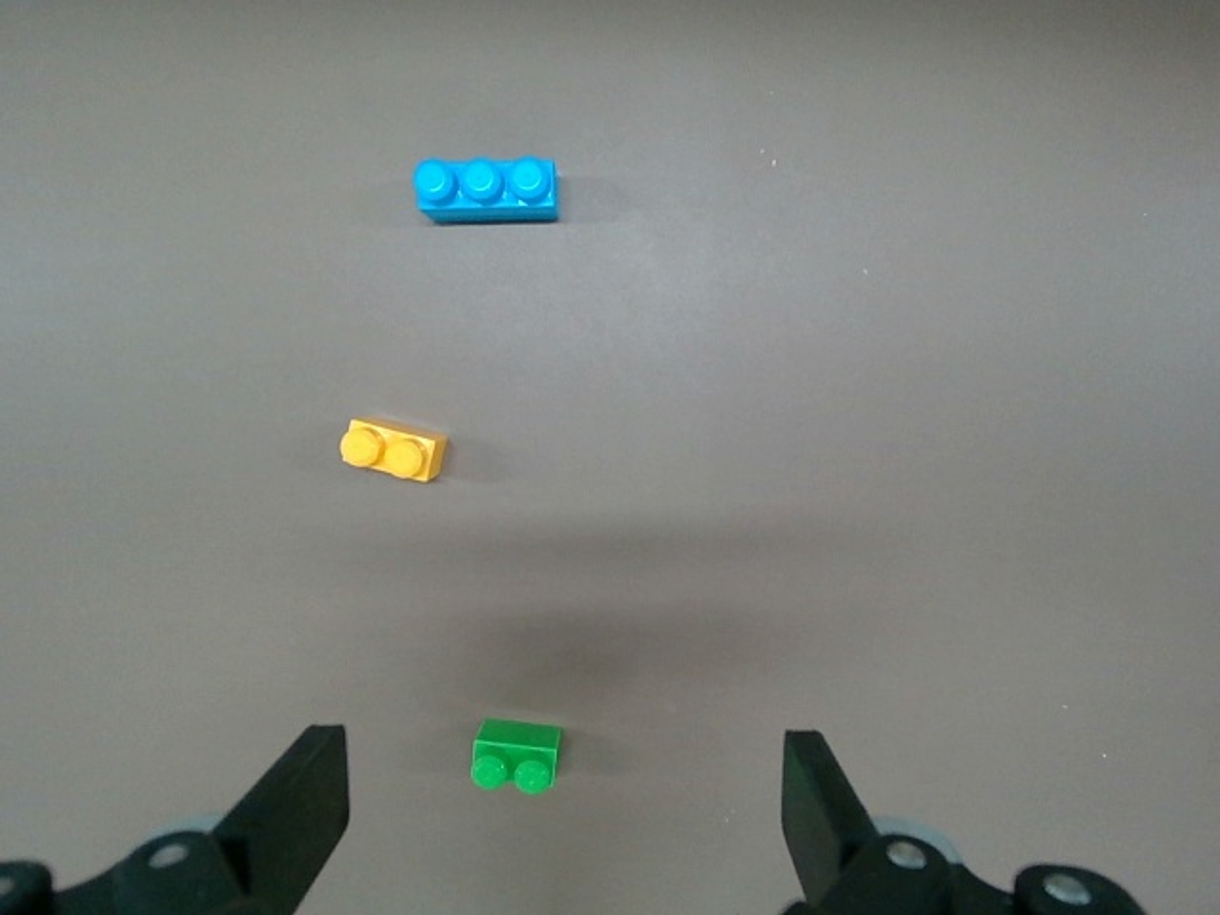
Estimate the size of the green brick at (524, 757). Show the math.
Real size ≈ 6.4 cm
Edge pixels: (472, 751), (557, 761)
Size in the image = sqrt((557 - 472)^2 + (761 - 751)^2) = 86 px
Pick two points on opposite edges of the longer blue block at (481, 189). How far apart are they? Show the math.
Real size ≈ 9.4 cm
Edge pixels: (416, 191), (557, 188)
Size in the image = sqrt((557 - 416)^2 + (191 - 188)^2) = 141 px
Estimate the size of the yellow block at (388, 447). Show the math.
Real size ≈ 6.9 cm
Edge pixels: (343, 436), (441, 461)
Size in the image = sqrt((441 - 343)^2 + (461 - 436)^2) = 101 px
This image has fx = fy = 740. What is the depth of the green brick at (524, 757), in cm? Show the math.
Distance = focal length * real size / size in the image = 740 * 6.4 / 86 = 55.1 cm
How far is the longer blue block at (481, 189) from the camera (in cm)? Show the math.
Distance = focal length * real size / size in the image = 740 * 9.4 / 141 = 49.3 cm
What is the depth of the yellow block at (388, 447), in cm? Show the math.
Distance = focal length * real size / size in the image = 740 * 6.9 / 101 = 50.6 cm
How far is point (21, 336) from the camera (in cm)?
55.1
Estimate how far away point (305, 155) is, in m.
0.54
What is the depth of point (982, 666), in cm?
57.9
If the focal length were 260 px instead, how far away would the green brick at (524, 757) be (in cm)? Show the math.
Distance = focal length * real size / size in the image = 260 * 6.4 / 86 = 19.3 cm
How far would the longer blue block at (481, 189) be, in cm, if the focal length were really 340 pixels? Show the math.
Distance = focal length * real size / size in the image = 340 * 9.4 / 141 = 22.7 cm
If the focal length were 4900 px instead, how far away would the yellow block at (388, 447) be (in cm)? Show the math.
Distance = focal length * real size / size in the image = 4900 * 6.9 / 101 = 334.8 cm
